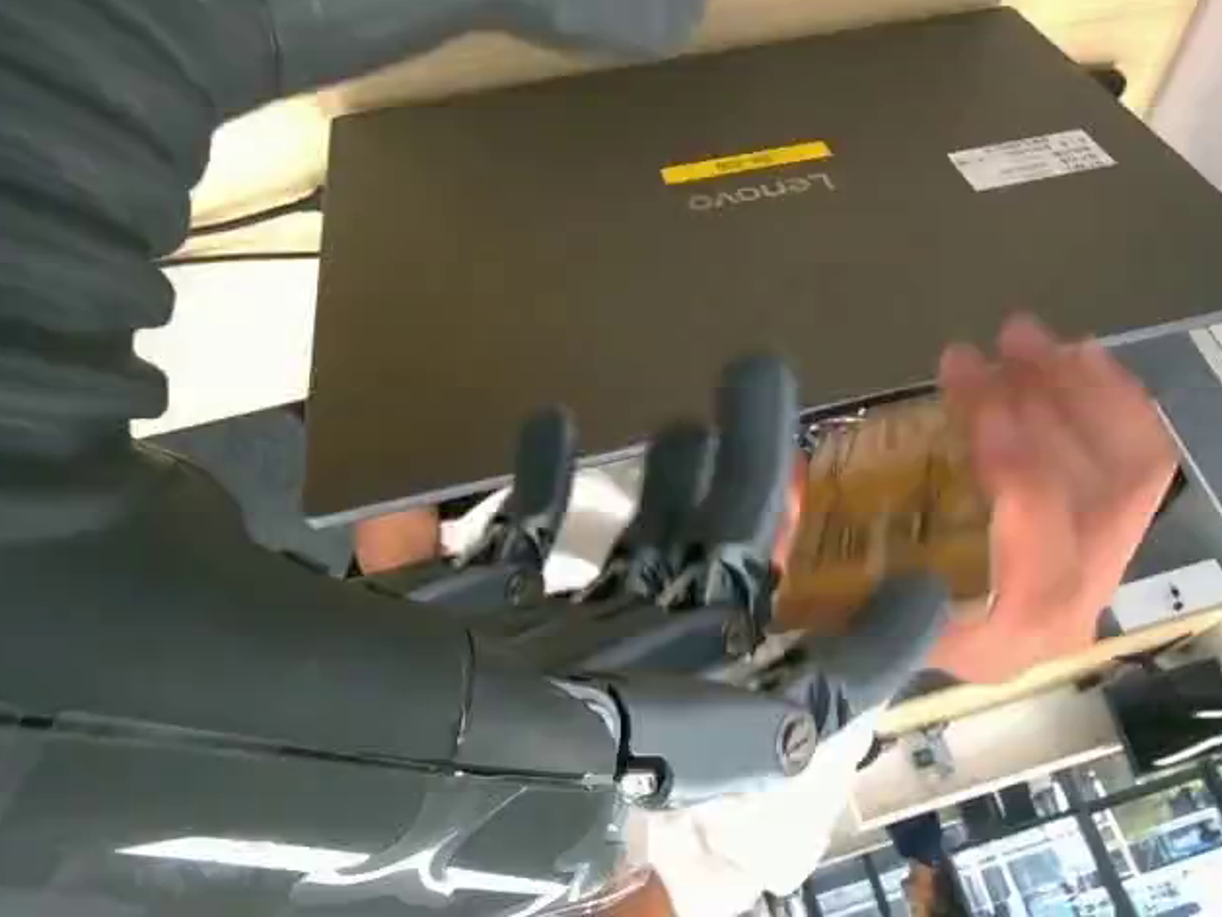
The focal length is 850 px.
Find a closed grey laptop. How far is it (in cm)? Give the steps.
Position in the image: (767, 238)
Opposite edges: (315, 322), (1169, 146)
Apparent size = sqrt((1169 - 315)^2 + (322 - 146)^2) = 872 px
True size: about 36.5 cm
Distance = focal length * true size / apparent size = 850 * 36.5 / 872 = 35.6 cm
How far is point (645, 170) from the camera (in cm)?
37.3
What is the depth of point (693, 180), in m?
0.367
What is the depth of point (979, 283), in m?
0.319
